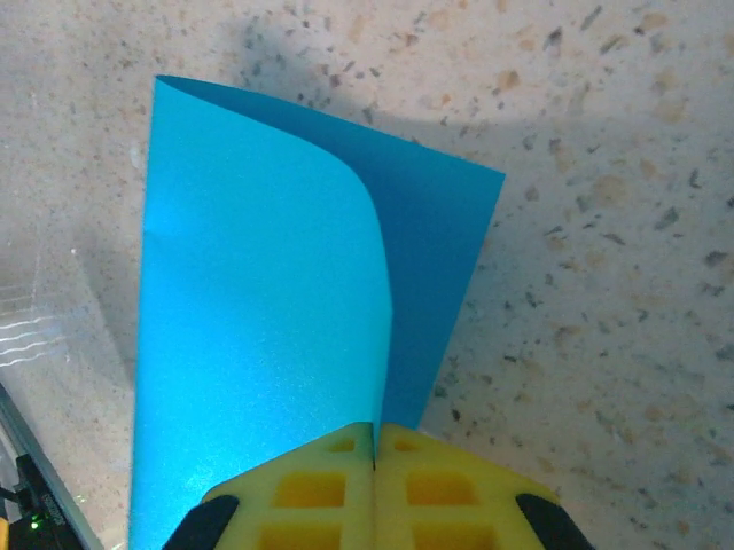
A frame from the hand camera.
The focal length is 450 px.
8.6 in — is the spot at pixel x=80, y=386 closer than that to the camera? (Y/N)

N.

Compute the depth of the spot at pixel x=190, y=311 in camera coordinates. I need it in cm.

12.3

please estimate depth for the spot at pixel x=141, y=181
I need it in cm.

17.1

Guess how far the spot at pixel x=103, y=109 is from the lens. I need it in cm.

18.3

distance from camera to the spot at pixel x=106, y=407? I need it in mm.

256

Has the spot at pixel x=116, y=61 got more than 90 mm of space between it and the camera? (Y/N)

Y.

